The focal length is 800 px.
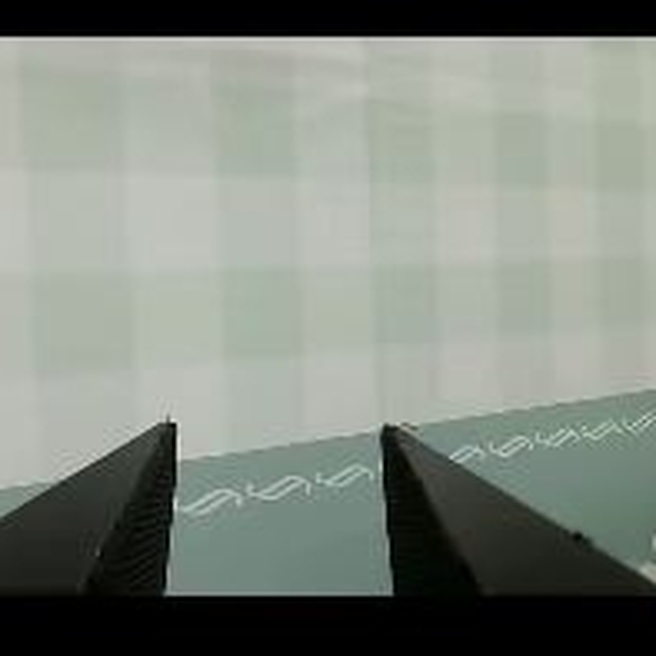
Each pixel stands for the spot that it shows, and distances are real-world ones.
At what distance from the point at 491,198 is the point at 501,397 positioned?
102 millimetres

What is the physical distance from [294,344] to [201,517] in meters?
0.084

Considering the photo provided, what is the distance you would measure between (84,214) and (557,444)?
276 mm

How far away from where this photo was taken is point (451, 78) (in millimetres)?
397

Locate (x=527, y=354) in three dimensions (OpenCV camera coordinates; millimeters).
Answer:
(105, 14, 425)

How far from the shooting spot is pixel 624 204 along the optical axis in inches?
18.24

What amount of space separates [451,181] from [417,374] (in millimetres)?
97

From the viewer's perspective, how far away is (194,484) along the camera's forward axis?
326 millimetres

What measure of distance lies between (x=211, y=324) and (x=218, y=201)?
0.051 m

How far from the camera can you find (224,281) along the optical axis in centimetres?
33.3

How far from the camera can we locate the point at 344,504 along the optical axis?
365mm

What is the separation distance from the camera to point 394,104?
0.378m

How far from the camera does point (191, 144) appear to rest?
0.325 m

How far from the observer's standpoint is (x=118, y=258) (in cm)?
30.9

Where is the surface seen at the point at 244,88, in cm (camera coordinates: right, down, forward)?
(-3.5, -10.2, 33.8)

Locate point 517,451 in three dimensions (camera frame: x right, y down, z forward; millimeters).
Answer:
(99, 64, 422)

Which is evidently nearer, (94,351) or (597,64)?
(94,351)

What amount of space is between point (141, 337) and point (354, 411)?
10.7cm

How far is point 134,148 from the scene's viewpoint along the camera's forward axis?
312mm

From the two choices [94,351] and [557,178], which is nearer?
[94,351]

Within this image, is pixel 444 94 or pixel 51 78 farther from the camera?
pixel 444 94
